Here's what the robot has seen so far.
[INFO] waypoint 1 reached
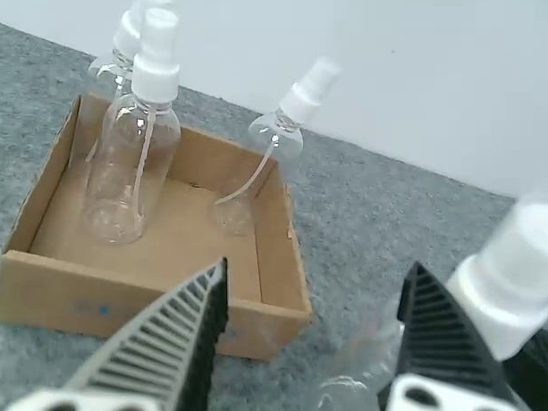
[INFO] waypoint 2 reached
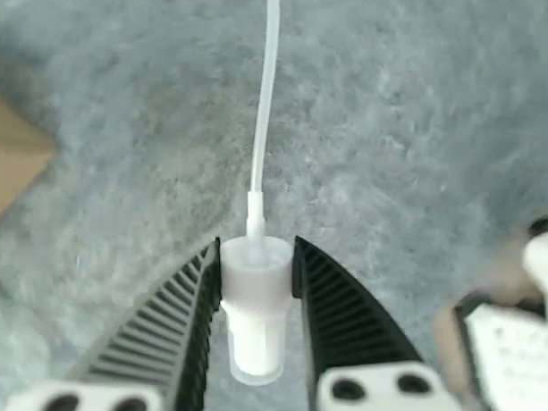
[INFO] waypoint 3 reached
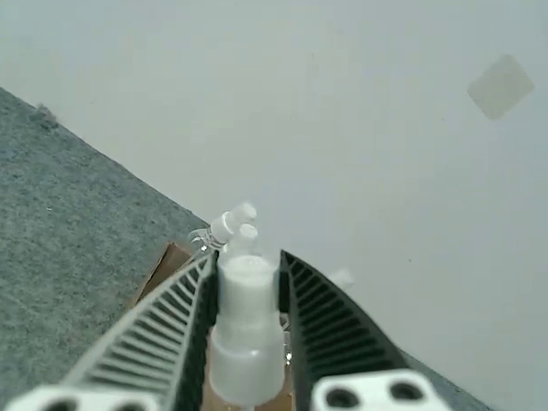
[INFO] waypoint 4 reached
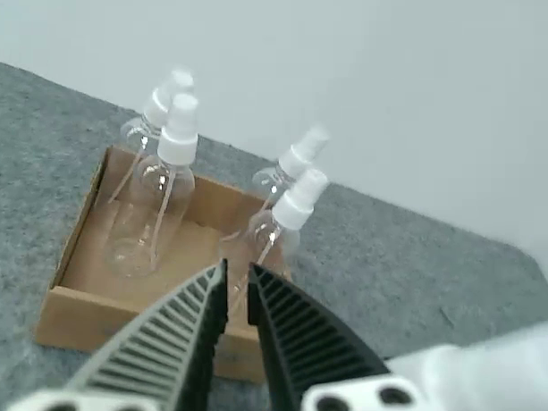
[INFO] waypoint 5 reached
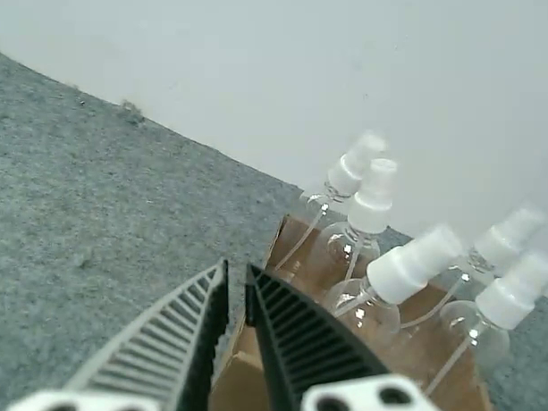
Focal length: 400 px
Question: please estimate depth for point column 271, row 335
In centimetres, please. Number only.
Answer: 10.1

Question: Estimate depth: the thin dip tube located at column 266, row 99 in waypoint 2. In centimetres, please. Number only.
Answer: 17.3

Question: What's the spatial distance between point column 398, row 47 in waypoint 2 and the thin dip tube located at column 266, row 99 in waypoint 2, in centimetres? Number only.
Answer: 5.8

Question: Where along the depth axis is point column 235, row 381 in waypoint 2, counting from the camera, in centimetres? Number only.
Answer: 19.3

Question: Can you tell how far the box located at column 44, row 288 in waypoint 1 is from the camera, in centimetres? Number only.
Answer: 22.7

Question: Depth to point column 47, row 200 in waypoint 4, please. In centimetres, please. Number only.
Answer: 40.6

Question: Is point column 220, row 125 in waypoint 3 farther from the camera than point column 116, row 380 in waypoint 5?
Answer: Yes

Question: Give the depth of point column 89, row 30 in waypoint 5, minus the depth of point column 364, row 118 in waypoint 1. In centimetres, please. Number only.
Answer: -10.8

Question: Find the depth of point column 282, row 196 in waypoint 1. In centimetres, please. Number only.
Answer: 35.7

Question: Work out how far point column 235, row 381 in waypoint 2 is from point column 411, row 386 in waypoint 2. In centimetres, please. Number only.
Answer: 13.4

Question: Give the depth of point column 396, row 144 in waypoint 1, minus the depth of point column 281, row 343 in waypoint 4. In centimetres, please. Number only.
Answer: 56.9

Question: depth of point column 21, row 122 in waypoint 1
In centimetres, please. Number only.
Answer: 36.9

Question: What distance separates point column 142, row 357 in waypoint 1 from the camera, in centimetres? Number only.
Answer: 8.7

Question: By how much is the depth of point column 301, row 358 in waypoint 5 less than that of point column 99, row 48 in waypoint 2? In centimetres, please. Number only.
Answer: 8.1

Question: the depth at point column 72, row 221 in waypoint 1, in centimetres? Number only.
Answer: 31.7

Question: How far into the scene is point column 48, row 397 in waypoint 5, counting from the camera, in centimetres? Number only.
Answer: 7.4

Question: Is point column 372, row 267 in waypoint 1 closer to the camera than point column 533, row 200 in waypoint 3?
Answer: Yes

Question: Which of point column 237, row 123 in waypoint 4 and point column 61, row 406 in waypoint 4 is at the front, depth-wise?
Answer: point column 61, row 406 in waypoint 4

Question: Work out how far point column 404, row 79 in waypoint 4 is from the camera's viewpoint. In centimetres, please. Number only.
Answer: 58.6

